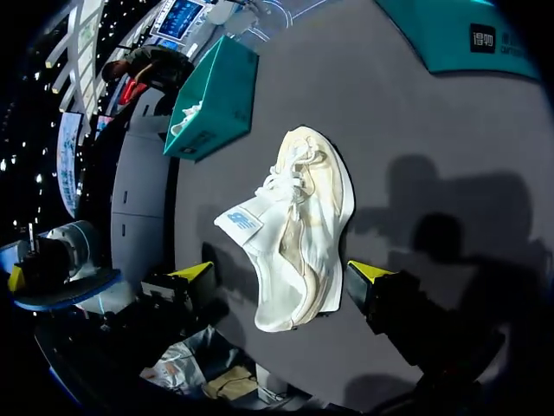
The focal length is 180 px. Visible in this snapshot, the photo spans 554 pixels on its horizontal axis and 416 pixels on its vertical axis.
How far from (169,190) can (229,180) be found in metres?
2.255

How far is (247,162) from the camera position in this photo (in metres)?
0.426

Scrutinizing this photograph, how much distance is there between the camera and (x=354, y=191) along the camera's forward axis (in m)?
0.247

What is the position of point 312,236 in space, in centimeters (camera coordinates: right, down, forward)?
(3.5, 4.1, 20.3)

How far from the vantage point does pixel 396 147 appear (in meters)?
0.205

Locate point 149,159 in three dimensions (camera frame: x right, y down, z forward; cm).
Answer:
(-178.4, -53.8, 198.4)

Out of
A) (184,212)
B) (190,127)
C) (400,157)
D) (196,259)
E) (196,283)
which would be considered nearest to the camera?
(196,283)

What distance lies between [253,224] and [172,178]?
2.599 meters

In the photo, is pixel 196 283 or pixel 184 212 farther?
pixel 184 212

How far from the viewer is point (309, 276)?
19.0 cm

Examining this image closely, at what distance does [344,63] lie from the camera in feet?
0.852

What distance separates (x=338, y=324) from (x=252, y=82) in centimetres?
59.1

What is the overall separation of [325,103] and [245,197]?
264mm

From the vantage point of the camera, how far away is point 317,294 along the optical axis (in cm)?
19.6

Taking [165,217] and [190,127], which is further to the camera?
[165,217]

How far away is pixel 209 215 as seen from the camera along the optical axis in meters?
0.536

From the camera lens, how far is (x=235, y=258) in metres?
0.429
